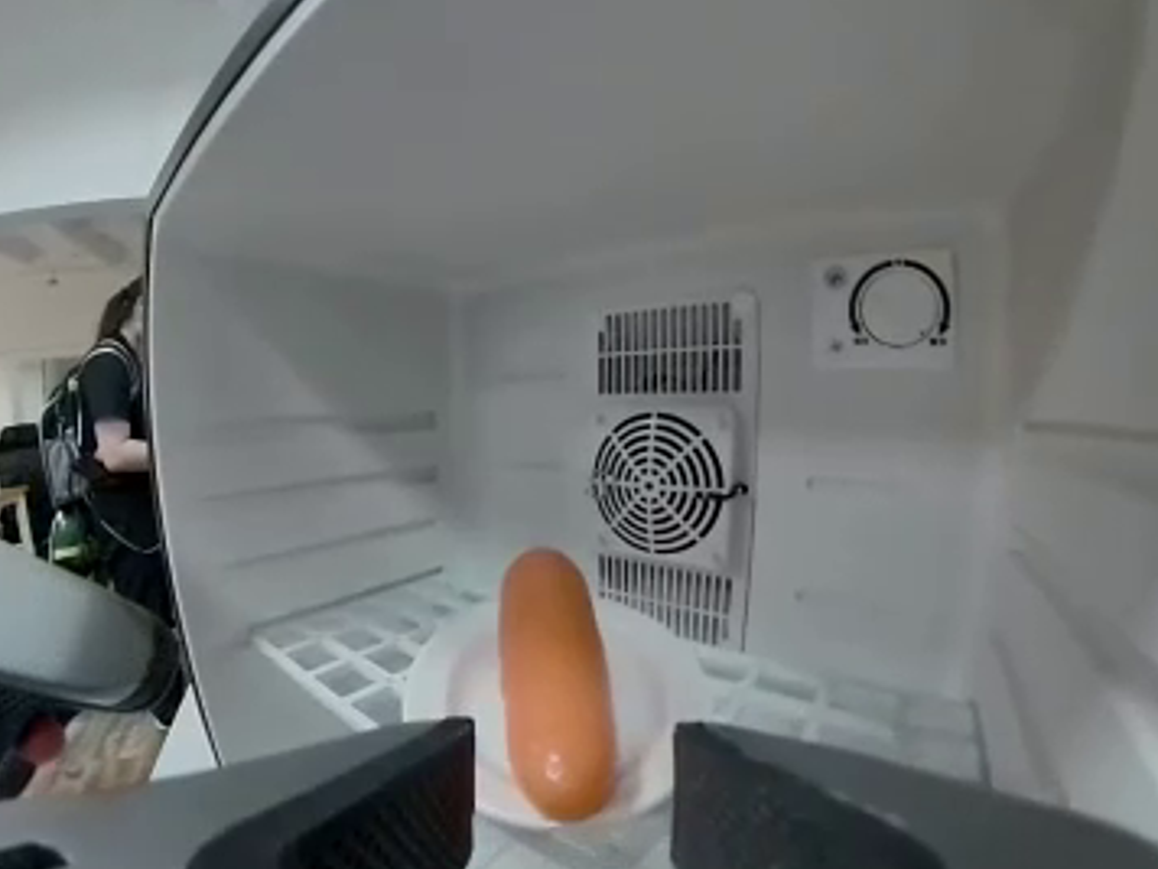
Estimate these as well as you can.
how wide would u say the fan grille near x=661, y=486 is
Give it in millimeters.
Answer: 80
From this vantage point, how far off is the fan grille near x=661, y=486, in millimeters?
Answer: 278
